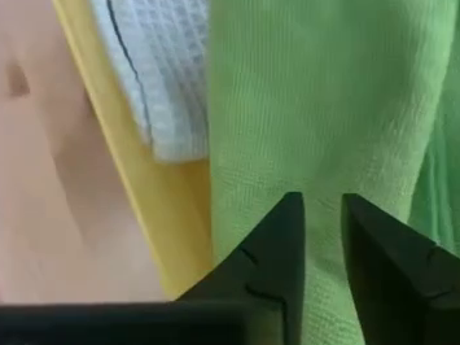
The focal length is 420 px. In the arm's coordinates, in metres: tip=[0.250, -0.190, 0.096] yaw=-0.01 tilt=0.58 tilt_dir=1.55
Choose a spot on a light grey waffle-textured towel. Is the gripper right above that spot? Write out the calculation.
Light grey waffle-textured towel: pixel (145, 23)
Where the gripper would land: (324, 218)
Gap right in the image ~ -0.078 m
Gap up in the image ~ 0.087 m
Image right, in the arm's axes = (cos(yaw), sin(yaw)) = (cos(-0.01), sin(-0.01)) = (1.000, -0.010)
Image up, in the arm's axes = (-sin(yaw), cos(yaw)) = (0.010, 1.000)
Move = gap right * image right + gap up * image up = -0.078 * (1.000, -0.010) + 0.087 * (0.010, 1.000) = (-0.077, 0.088) m
Goal = tip + move = (0.250, -0.190) + (-0.077, 0.088) = (0.173, -0.102) m
Length of the move = sqrt((-0.077)**2 + 0.088**2) = 0.117 m
Lined up (within 0.02 m)? 0.117 >= 0.02, so no
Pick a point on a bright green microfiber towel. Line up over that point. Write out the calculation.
Bright green microfiber towel: pixel (333, 75)
Where the gripper would land: (324, 218)
Gap right in the image ~ 0.003 m
Gap up in the image ~ 0.046 m
Image right, in the arm's axes = (cos(yaw), sin(yaw)) = (cos(-0.01), sin(-0.01)) = (1.000, -0.010)
Image up, in the arm's axes = (-sin(yaw), cos(yaw)) = (0.010, 1.000)
Move = gap right * image right + gap up * image up = 0.003 * (1.000, -0.010) + 0.046 * (0.010, 1.000) = (0.003, 0.046) m
Goal = tip + move = (0.250, -0.190) + (0.003, 0.046) = (0.253, -0.144) m
Length of the move = sqrt(0.003**2 + 0.046**2) = 0.046 m
Lined up before moving (within 0.02 m)? 0.046 >= 0.02, so no
